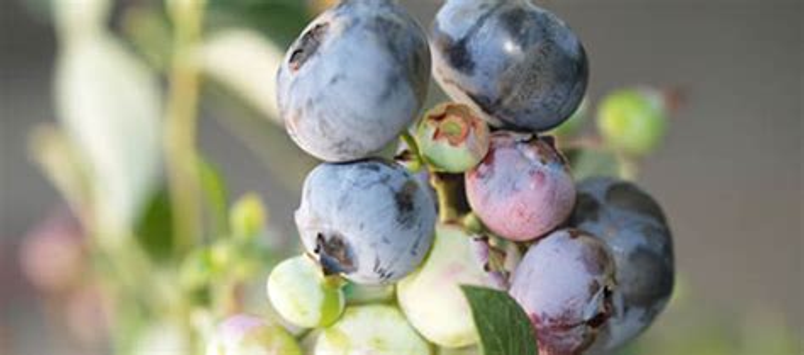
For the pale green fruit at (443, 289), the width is 12 millimeters.
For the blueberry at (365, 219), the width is 14 millimeters.
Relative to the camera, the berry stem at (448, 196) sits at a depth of 212 millimeters.
